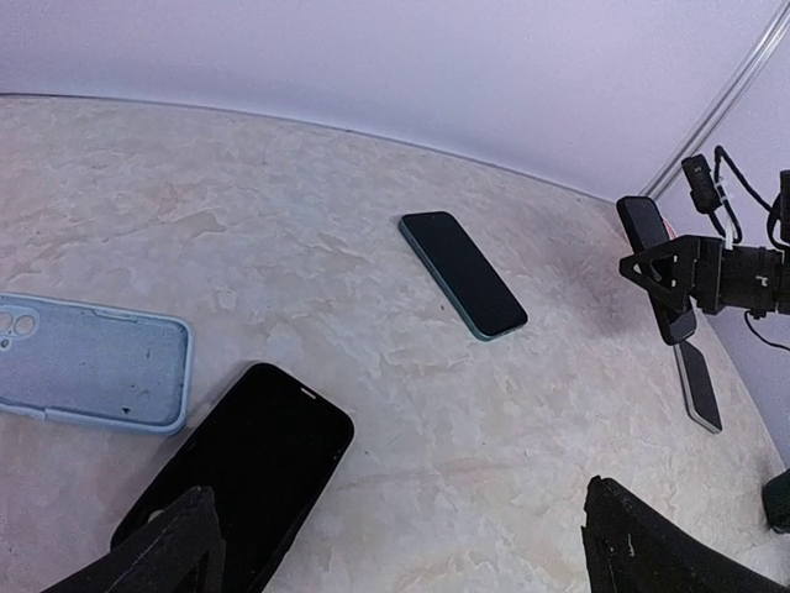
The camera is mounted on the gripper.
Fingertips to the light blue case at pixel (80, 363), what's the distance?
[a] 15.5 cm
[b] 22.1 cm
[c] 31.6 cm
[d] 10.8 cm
b
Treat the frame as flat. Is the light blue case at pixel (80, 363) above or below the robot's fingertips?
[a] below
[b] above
b
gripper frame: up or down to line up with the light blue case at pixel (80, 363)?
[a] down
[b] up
a
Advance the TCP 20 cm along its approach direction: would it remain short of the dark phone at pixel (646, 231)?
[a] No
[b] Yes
b
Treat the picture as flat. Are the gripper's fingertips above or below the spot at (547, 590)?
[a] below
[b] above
b
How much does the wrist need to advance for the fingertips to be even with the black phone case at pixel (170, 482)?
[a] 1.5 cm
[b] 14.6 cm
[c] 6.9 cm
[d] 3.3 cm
c
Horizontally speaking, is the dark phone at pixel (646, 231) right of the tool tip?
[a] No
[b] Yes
b
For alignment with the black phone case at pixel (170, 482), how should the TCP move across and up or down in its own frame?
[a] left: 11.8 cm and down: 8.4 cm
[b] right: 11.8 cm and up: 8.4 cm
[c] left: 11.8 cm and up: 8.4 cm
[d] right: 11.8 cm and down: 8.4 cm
a
